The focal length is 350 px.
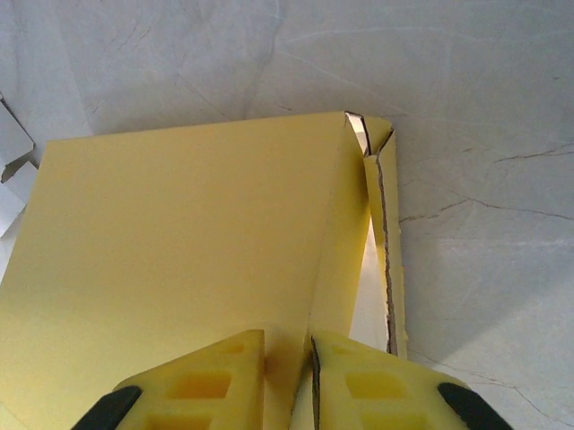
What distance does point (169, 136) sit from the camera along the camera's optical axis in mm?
141

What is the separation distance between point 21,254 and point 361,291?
17.7 centimetres

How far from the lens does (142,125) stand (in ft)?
0.644

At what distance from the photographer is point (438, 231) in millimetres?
131

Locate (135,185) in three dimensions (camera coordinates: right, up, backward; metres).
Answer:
(-0.061, 0.013, -0.145)

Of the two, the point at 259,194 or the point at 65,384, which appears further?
the point at 65,384

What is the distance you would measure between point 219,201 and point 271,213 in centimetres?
2.2

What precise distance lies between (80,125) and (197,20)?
0.430 feet

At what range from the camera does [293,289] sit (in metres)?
0.098

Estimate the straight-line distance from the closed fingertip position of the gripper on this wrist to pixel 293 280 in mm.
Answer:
18

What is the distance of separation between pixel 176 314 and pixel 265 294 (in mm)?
37

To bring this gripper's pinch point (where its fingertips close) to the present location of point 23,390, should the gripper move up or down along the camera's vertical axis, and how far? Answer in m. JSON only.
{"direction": "down", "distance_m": 0.043}

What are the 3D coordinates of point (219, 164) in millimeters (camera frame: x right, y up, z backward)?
(-22, 18, -124)

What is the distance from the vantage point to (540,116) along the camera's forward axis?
99 millimetres

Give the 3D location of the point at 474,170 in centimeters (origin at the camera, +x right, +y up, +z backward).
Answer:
(6.3, 1.5, -11.5)

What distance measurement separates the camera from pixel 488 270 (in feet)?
0.418

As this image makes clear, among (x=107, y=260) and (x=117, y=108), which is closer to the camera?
(x=107, y=260)

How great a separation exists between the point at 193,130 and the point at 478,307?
0.426ft

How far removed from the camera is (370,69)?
11.8 cm

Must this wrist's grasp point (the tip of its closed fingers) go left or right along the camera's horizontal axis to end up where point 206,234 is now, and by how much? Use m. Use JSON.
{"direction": "left", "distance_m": 0.027}

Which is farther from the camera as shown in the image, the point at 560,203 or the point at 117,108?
the point at 117,108

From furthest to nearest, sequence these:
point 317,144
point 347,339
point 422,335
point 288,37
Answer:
point 422,335, point 288,37, point 317,144, point 347,339

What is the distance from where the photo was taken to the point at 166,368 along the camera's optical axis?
0.230 feet

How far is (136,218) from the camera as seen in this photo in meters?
0.140

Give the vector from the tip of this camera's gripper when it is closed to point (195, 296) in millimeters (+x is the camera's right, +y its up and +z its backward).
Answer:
(-30, 9, -23)

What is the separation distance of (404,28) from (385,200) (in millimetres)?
54

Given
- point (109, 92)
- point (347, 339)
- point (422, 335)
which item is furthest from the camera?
point (109, 92)
